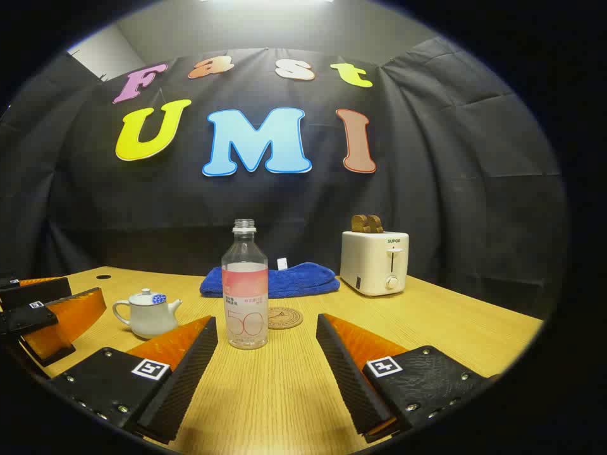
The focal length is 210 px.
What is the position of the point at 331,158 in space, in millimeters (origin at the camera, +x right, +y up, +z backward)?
(106, 269, -661)

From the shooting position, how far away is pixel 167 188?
55.2 cm

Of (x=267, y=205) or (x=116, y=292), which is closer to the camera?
(x=116, y=292)

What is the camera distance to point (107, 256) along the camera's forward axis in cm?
49.7

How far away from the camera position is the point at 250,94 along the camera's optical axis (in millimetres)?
597

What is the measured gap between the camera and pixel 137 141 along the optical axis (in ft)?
1.661

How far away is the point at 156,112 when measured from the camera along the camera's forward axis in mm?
519

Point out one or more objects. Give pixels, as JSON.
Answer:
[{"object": "water bottle", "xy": [245, 287]}]

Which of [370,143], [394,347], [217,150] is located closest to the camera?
[394,347]

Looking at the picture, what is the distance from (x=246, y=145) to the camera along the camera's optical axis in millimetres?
599

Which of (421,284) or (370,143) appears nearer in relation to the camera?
(421,284)

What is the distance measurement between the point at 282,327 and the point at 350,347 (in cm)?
23.1

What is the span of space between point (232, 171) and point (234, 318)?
0.527 meters

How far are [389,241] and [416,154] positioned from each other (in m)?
0.618

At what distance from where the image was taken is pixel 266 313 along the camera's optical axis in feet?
0.767

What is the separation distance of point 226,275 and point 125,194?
2.197 ft

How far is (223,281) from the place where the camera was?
21.5cm

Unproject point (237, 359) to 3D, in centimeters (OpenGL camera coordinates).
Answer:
(-7.5, -19.3, -19.4)
